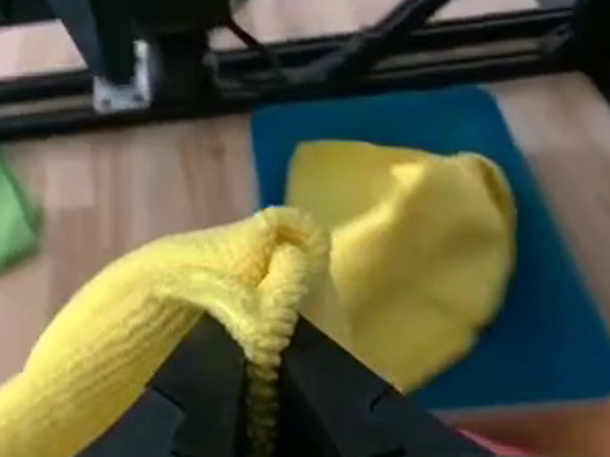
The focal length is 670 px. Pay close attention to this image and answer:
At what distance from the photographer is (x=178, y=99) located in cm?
59.3

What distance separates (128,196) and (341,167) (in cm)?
18.0

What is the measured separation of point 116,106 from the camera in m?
0.59

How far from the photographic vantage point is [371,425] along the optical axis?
0.07m

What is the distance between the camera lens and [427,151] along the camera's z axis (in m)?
0.52

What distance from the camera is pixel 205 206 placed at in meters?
0.54

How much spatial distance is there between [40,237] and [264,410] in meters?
0.48

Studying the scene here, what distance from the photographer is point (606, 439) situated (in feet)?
1.27

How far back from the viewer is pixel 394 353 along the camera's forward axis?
1.408 feet

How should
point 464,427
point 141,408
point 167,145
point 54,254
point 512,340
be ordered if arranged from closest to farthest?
point 141,408
point 464,427
point 512,340
point 54,254
point 167,145

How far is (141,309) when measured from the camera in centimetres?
10.1

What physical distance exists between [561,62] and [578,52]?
1.5cm

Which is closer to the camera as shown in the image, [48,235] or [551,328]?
[551,328]

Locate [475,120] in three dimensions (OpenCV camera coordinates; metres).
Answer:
(0.123, -0.080, 0.521)

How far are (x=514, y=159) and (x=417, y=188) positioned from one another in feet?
0.38

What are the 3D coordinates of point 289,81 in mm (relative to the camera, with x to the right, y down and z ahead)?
(-16, -133, 608)

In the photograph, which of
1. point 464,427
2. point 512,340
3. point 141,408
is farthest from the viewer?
point 512,340

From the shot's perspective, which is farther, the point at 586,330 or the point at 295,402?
the point at 586,330

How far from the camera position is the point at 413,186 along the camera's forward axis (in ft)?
1.36

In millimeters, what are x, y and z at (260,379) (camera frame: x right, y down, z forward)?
(-6, 20, 89)

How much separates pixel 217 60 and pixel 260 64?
0.04 m

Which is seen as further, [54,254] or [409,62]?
[409,62]

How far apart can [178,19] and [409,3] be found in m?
0.19
